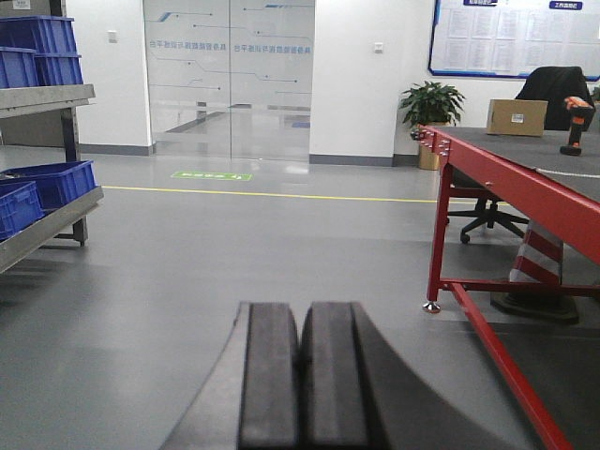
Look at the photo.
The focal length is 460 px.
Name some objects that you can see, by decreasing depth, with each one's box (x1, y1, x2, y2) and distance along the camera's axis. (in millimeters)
1. blue plastic crate: [0, 160, 97, 213]; 2178 mm
2. metal shelf rack: [0, 84, 103, 272]; 2112 mm
3. traffic cone: [491, 221, 578, 323]; 2086 mm
4. blue plastic crate: [34, 54, 83, 86]; 2085 mm
5. cardboard box: [487, 99, 548, 136]; 2070 mm
6. blue plastic crate: [0, 16, 77, 53]; 2022 mm
7. blue plastic crate: [0, 182, 44, 240]; 1924 mm
8. blue plastic crate: [0, 47, 38, 88]; 1806 mm
9. orange cordless drill: [560, 97, 595, 156]; 1498 mm

